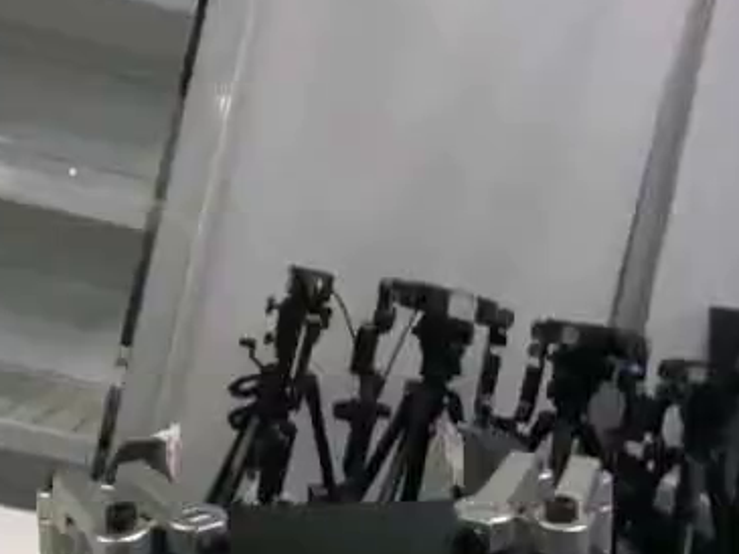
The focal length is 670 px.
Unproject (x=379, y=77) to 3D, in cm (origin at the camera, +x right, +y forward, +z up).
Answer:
(1.8, 161.0, 46.8)

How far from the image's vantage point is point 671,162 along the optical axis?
1.72 m

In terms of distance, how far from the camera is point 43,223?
129.0 cm

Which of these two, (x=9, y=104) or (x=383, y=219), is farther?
(x=383, y=219)

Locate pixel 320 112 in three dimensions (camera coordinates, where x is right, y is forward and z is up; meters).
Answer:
(-0.118, 1.580, 0.384)

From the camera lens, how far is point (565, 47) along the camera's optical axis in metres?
1.69

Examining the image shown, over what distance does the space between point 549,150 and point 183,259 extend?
3.016 feet

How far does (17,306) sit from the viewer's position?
4.186ft

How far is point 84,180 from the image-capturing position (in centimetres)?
131.3

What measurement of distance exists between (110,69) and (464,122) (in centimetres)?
81.9

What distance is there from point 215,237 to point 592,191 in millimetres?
925

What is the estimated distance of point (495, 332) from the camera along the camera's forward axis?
4.345ft

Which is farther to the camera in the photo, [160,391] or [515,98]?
[515,98]

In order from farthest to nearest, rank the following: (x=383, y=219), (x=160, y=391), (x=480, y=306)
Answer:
1. (x=383, y=219)
2. (x=160, y=391)
3. (x=480, y=306)

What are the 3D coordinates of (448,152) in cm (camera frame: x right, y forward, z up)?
(18.3, 164.8, 29.6)

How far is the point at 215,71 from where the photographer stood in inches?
56.76

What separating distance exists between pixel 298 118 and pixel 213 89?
0.22 metres

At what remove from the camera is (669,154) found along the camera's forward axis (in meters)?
1.72

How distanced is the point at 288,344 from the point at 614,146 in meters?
1.04

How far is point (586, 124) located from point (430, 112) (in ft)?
1.28

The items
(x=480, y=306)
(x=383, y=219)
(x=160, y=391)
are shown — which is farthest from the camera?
(x=383, y=219)

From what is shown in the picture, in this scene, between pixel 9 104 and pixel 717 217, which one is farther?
pixel 717 217

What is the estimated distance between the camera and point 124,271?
131.1 centimetres
